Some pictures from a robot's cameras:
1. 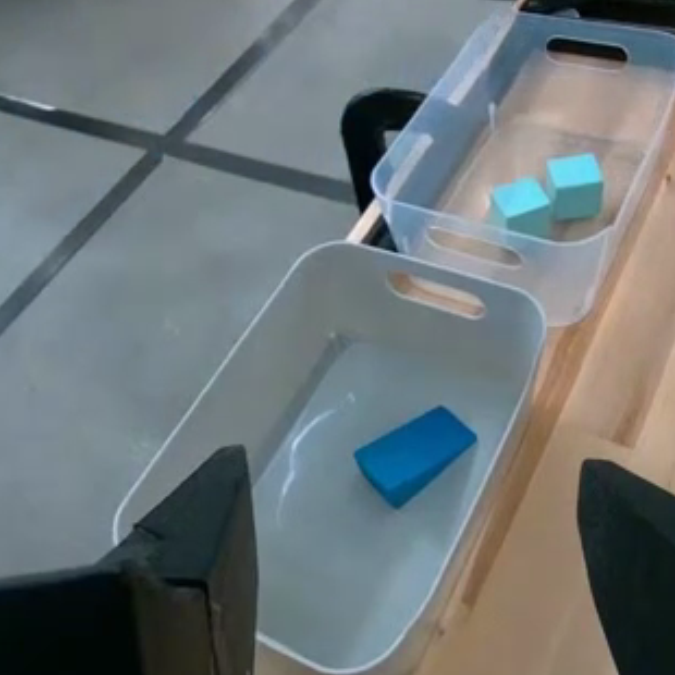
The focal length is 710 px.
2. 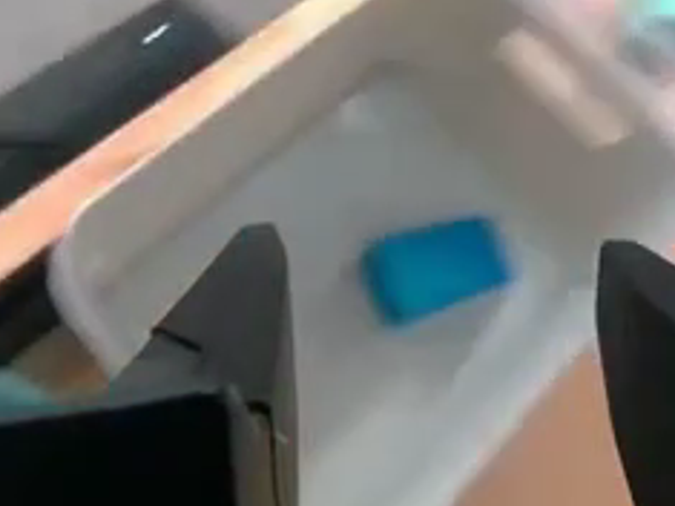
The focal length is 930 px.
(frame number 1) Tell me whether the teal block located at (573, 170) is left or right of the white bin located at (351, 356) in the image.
right
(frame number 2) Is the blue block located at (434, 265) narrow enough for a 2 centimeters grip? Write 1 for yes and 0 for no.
0
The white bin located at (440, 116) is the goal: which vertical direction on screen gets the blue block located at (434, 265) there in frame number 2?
up
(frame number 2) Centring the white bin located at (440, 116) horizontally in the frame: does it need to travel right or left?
left
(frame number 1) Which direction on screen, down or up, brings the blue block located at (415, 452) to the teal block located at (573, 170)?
up
